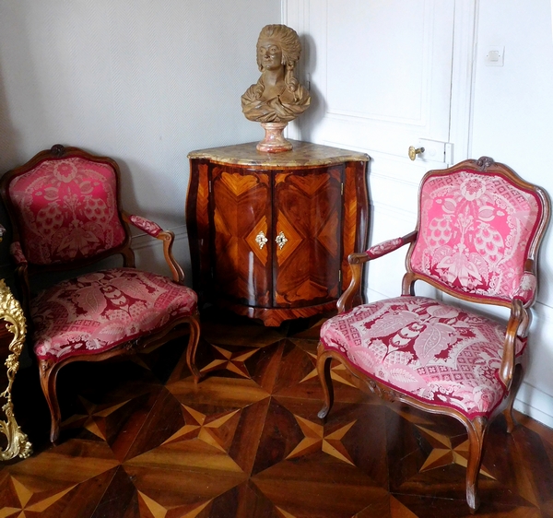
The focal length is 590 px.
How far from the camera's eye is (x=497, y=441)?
6.43 feet

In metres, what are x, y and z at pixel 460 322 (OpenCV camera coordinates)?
(0.58, 0.20, 1.84)

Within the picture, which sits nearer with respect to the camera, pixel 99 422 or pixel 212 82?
pixel 99 422

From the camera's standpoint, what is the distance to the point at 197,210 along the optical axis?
263 cm

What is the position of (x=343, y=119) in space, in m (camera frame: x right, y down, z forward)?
(0.30, -0.63, 2.63)

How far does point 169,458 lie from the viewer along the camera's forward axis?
190 cm

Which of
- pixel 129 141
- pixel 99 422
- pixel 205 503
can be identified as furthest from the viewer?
pixel 129 141

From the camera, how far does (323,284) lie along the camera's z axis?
2604mm

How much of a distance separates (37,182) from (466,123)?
1591 mm

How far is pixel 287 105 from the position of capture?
252 cm

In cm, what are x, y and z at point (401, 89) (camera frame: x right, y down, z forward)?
(49, -67, 233)

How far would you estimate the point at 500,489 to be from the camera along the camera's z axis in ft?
5.74

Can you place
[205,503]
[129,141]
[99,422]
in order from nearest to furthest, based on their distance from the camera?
1. [205,503]
2. [99,422]
3. [129,141]

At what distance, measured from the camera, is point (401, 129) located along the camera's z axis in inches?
93.0

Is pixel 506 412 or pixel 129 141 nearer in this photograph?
pixel 506 412

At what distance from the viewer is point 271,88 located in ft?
8.31

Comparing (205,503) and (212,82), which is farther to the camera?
(212,82)

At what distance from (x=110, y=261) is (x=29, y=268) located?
0.41 meters

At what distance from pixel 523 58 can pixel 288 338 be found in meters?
1.47

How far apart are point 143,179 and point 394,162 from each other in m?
1.11

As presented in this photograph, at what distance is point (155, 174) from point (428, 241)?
1.28 metres

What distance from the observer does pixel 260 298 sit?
258cm

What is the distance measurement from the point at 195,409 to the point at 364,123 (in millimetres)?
1369
